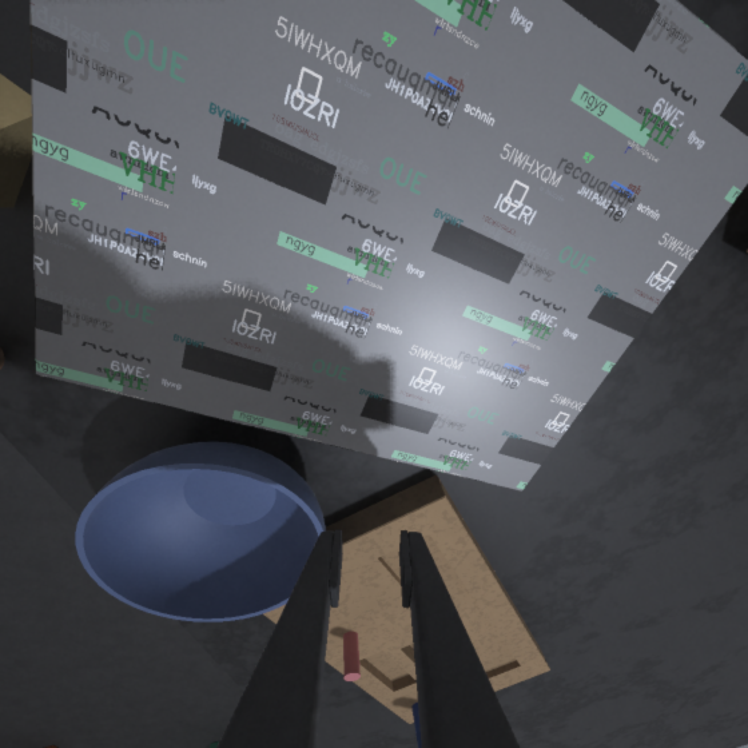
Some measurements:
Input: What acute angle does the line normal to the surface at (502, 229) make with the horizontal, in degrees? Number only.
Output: 90
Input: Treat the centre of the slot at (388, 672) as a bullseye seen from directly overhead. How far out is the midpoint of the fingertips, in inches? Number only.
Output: 6.9
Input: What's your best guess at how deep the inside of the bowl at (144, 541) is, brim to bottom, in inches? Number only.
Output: 1.1
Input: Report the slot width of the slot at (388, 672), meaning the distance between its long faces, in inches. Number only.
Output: 0.7
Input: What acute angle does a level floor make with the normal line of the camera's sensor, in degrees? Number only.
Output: 63
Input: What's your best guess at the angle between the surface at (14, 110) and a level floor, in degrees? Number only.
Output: 53
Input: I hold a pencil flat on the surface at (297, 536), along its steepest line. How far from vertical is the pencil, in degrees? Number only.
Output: 43
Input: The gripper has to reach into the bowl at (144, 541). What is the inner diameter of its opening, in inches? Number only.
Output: 3.2
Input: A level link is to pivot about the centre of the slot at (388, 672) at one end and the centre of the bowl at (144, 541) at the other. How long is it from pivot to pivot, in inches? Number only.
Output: 6.5
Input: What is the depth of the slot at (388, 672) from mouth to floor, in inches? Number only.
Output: 0.2
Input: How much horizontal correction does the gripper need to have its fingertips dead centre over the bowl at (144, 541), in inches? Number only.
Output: 2.5
